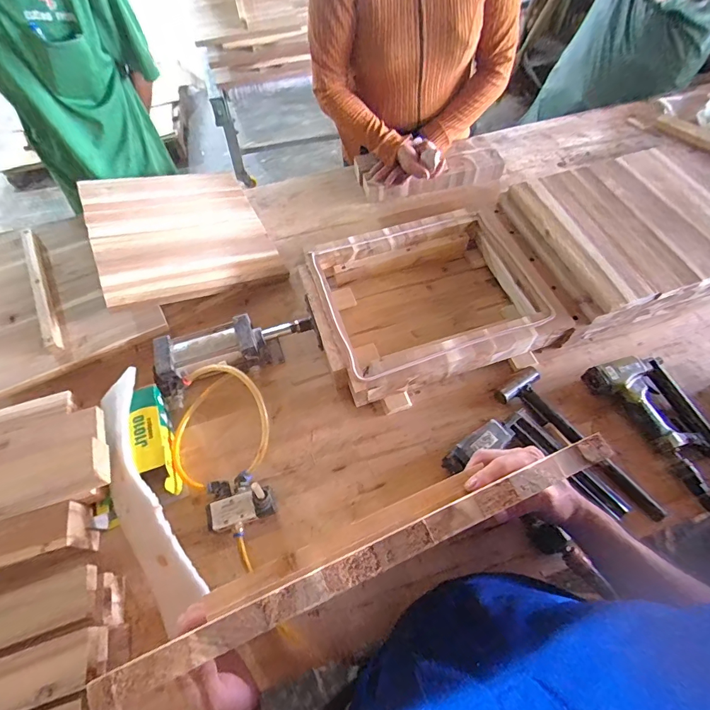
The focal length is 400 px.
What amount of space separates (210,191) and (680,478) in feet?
3.649

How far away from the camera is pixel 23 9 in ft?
2.482

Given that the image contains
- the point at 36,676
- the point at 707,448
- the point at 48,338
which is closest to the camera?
the point at 36,676

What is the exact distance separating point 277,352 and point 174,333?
0.671ft

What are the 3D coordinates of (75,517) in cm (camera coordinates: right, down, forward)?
(-39.9, 23.3, 57.3)

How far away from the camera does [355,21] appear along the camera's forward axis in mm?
922

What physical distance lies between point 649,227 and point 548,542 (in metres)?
0.619

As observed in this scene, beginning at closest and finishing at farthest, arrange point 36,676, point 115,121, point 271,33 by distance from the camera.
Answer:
1. point 36,676
2. point 115,121
3. point 271,33

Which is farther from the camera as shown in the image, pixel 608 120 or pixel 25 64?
pixel 608 120

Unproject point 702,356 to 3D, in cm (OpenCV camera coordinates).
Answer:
(61.2, 0.3, 70.6)

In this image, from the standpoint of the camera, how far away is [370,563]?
0.281 m

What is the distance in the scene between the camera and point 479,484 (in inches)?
17.66

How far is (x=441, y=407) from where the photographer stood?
71.0cm

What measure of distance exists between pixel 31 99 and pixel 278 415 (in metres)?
0.892

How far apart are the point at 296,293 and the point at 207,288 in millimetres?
184

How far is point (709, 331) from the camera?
71.9 cm

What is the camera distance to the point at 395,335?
0.805 meters

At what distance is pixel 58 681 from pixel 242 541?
244 mm

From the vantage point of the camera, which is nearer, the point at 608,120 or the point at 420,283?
the point at 420,283

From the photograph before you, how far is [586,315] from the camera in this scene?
71.0 cm

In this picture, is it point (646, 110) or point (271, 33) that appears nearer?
point (646, 110)

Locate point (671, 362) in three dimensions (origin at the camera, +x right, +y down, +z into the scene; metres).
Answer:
(0.556, 0.013, 0.703)

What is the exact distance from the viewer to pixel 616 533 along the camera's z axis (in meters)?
0.441
